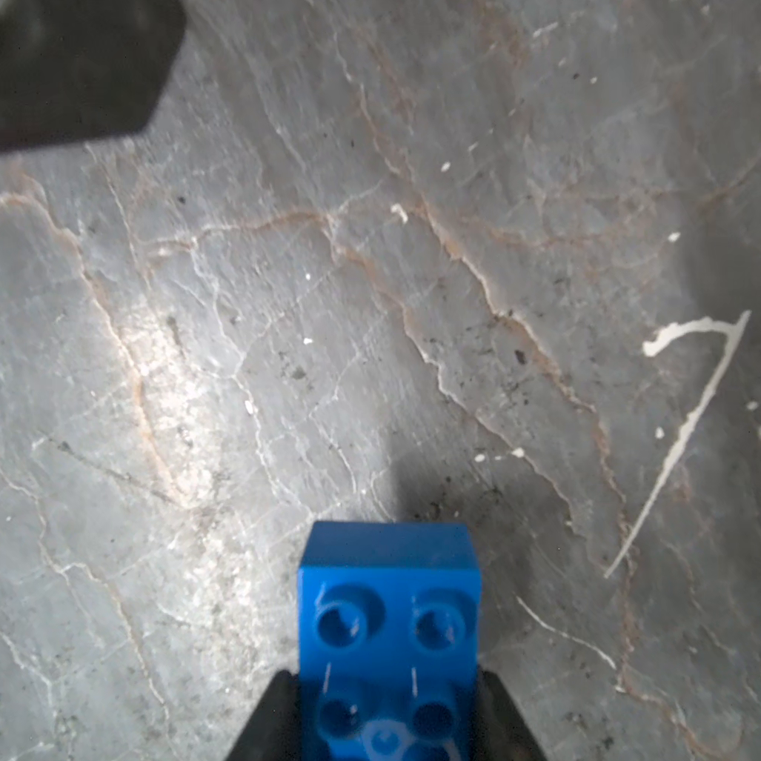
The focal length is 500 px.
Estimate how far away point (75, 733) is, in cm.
14.7
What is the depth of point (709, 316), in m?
0.120
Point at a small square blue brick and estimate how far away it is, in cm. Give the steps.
Pixel: (387, 579)
Endpoints: (301, 687), (473, 687)
Span in pixels = 473 - 301 = 172 px
True span ≈ 3.1 cm
Depth = focal length × true span / span in pixels = 500 × 3.1 / 172 = 9.0 cm
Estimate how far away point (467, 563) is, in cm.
9.0
